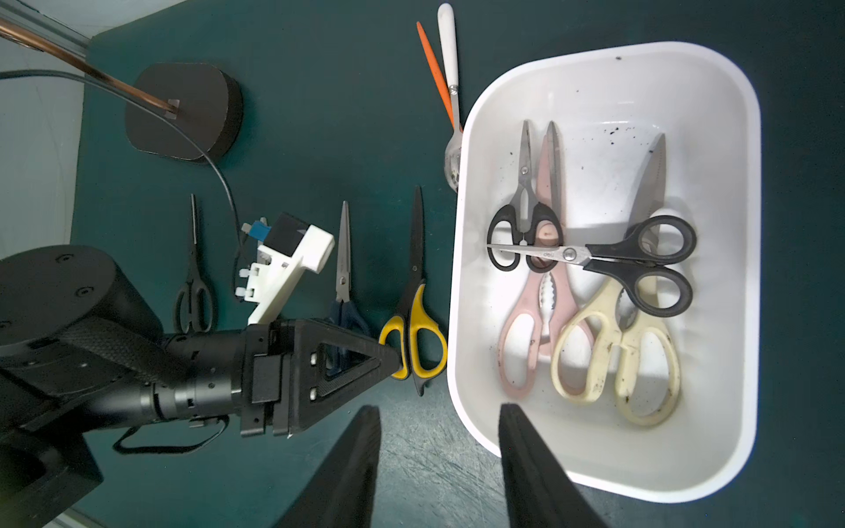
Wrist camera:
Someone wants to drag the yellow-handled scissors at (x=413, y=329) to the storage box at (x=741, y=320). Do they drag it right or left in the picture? right
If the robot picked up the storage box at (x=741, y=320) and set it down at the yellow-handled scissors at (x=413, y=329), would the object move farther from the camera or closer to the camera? farther
